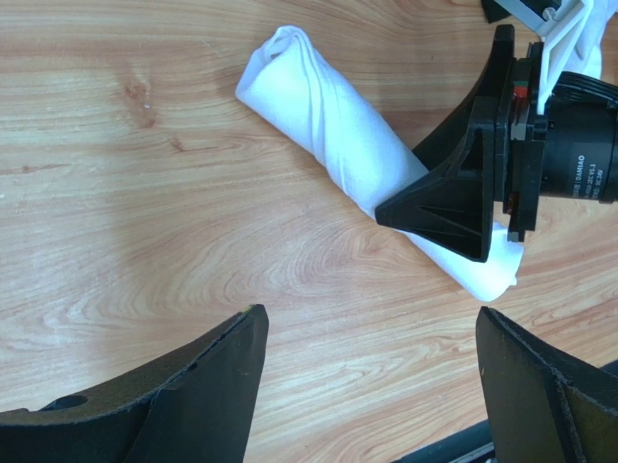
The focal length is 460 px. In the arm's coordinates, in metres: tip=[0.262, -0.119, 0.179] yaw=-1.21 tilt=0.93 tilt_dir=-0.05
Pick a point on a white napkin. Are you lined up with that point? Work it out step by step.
White napkin: pixel (293, 89)
Going straight down, the gripper lands at: (250, 276)
Error right in the picture ≈ 0.016 m
Error up in the picture ≈ 0.113 m
Picture right, in the arm's axes = (cos(yaw), sin(yaw)) = (cos(-1.21), sin(-1.21)) = (0.353, -0.936)
Picture up, in the arm's axes = (-sin(yaw), cos(yaw)) = (0.936, 0.353)
Move = error right * picture right + error up * picture up = 0.016 * (0.353, -0.936) + 0.113 * (0.936, 0.353) = (0.111, 0.025) m
New position = tip + move = (0.262, -0.119) + (0.111, 0.025) = (0.373, -0.094) m
Length of the move = sqrt(0.111^2 + 0.025^2) = 0.114 m
Lined up (within 0.02 m)? 0.114 >= 0.02, so no
